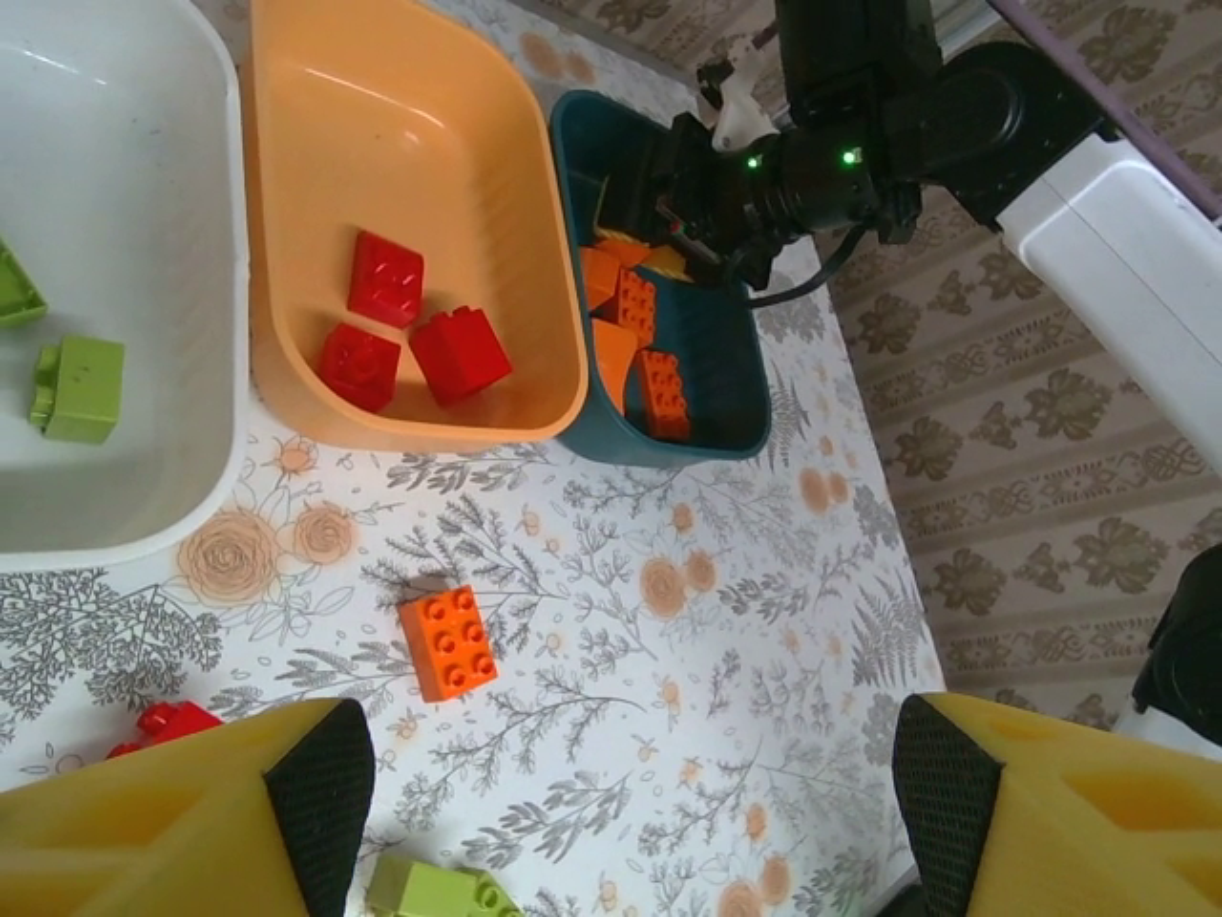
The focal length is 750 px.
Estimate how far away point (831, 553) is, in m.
0.629
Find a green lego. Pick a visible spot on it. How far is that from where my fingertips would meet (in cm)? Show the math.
Where the fingertips would meet: at (631, 732), depth ≈ 9.4 cm
Green lego: at (438, 889), depth ≈ 30.1 cm
Ahead = object depth - fingertip depth = 30.1 - 9.4 = 20.7 cm
Right of the fingertips ≈ -7.5 cm
Down from the fingertips ≈ 14.1 cm
Distance = sqrt(ahead^2 + right^2 + down^2) = sqrt(20.7^2 + (-7.5)^2 + 14.1^2) = 26.1 cm
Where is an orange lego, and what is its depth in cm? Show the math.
Location: (449, 640)
Edges: (434, 595), (462, 694)
Span in pixels = sqrt((462 - 434)^2 + (694 - 595)^2) = 103 px
True span ≈ 4.7 cm
Distance = focal length * true span / span in pixels = 750 * 4.7 / 103 = 34.2 cm
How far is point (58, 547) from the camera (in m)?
0.269
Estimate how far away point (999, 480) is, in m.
0.720
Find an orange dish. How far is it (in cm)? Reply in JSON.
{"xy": [384, 134], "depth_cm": 43.1}
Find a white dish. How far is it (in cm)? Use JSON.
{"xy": [117, 193], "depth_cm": 32.0}
